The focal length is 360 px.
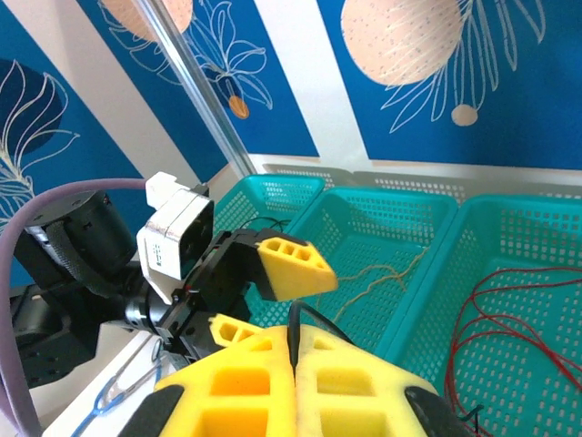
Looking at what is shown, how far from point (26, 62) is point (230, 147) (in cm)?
44.5

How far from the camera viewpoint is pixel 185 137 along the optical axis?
0.861 m

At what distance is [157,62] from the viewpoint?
0.786m

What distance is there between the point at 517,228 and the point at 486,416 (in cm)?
26.2

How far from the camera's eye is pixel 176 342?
0.232 m

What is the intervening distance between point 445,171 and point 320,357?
0.598 meters

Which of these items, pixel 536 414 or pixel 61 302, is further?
pixel 536 414

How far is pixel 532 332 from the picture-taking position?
1.473 feet

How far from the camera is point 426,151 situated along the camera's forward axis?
59.8 centimetres

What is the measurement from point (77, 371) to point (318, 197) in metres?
0.643

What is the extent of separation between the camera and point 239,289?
0.923 feet

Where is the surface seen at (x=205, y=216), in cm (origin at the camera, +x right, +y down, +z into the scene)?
(-5.3, -0.1, 22.6)

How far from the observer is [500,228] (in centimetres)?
53.5

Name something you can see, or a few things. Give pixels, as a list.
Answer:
- thin black cable (296, 320)
- tan cable (396, 277)

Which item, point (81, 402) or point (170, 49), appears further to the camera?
point (170, 49)

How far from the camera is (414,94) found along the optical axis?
53.9 cm

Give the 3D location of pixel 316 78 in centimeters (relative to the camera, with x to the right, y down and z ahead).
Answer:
(4.9, -24.9, 63.5)

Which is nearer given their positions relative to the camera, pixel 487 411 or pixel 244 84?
pixel 487 411
